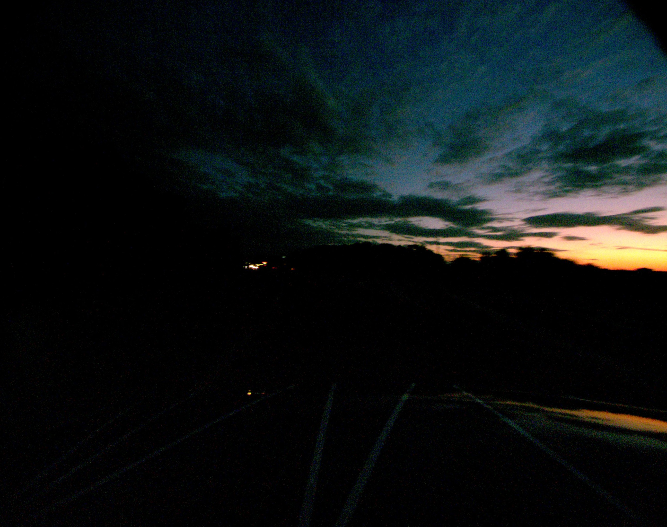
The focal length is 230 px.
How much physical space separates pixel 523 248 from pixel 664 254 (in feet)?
162

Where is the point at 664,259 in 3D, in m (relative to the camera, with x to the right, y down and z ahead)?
(97.16, -2.02, 68.95)

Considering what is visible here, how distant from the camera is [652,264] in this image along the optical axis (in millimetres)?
70597

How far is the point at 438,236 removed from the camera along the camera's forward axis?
56469 millimetres

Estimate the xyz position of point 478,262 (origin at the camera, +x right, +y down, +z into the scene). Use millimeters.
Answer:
(39693, -1001, 64852)

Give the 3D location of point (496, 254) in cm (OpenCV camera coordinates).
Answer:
(4277, -309, 6201)

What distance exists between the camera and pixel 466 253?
229 feet

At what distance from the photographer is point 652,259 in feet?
233

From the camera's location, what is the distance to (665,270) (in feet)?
227

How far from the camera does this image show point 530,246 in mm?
59128

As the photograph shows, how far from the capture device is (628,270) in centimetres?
7328

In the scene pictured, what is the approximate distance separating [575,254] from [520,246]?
18660 millimetres

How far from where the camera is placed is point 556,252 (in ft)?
211

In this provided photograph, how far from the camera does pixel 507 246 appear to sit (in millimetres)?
65645
